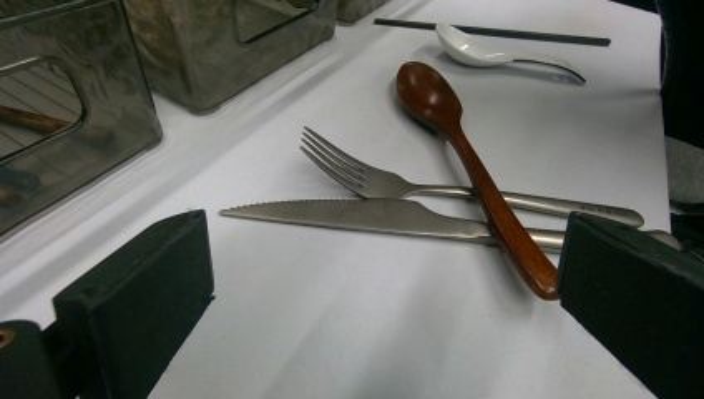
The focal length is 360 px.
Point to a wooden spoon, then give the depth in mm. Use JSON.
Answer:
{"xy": [465, 150], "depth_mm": 199}

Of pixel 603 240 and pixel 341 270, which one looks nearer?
pixel 603 240

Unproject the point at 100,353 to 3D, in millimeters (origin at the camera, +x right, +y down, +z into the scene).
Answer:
(-38, 23, 53)

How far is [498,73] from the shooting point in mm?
292

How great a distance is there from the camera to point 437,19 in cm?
35.0

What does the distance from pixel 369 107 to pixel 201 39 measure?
0.108m

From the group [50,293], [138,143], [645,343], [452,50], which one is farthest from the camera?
[452,50]

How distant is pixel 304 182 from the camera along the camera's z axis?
0.191 m

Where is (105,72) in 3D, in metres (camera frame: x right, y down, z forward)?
(-0.107, -0.055, 0.155)

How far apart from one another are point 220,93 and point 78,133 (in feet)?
0.262

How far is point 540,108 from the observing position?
0.265 m

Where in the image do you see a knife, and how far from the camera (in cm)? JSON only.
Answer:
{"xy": [374, 218], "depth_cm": 17.7}

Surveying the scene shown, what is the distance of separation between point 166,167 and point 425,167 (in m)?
0.141

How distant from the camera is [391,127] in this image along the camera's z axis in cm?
23.0

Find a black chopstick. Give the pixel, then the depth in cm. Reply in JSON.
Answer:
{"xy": [498, 32], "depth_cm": 34.5}

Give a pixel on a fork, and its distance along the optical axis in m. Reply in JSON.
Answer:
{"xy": [399, 182], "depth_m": 0.195}

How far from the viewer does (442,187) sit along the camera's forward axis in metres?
0.194

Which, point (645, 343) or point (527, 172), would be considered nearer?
point (645, 343)

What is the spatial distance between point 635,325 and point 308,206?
0.135 metres

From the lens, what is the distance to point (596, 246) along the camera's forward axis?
0.236 feet

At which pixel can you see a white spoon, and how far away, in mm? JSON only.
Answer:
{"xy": [498, 54], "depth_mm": 291}

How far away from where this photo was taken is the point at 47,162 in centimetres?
15.0
